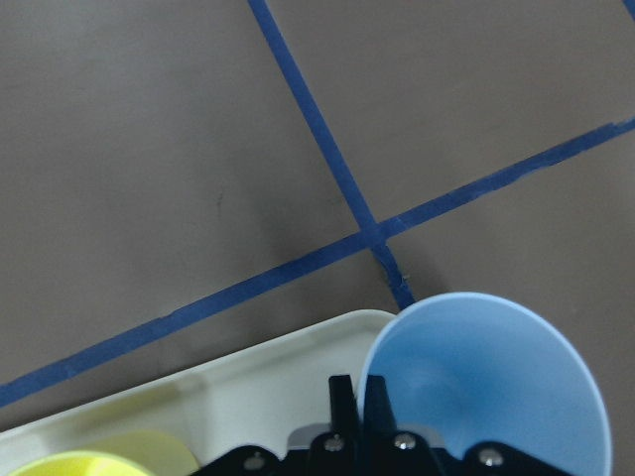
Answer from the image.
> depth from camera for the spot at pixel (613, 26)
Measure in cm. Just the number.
30.8
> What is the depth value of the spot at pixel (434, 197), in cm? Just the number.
26.8
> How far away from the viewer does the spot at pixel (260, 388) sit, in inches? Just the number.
9.2
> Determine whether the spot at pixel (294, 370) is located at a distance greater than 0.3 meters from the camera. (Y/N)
N
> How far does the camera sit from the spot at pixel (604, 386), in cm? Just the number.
25.9
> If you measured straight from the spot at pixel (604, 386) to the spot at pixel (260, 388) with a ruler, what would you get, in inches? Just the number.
7.6
